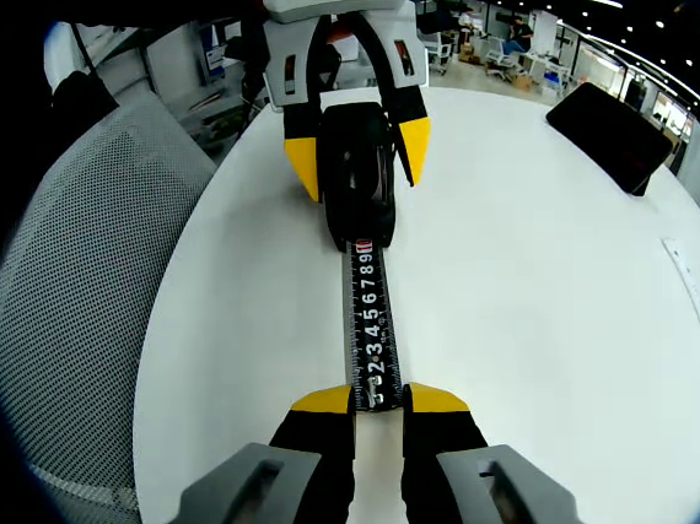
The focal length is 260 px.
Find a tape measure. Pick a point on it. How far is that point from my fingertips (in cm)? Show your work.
Where the fingertips would meet: pixel (387, 375), depth ≈ 12.5 cm
Tape measure: pixel (367, 304), depth ≈ 14.4 cm
Forward = object depth − fingertip depth = 14.4 − 12.5 = 1.9 cm
Right of the fingertips ≈ -1.1 cm
Down from the fingertips ≈ -3.5 cm
Distance = √(forward² + right² + down²) = √(1.9² + (-1.1)² + (-3.5)²) = 4.1 cm
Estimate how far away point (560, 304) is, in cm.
14.9
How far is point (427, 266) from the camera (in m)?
0.175
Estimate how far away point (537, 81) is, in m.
2.848
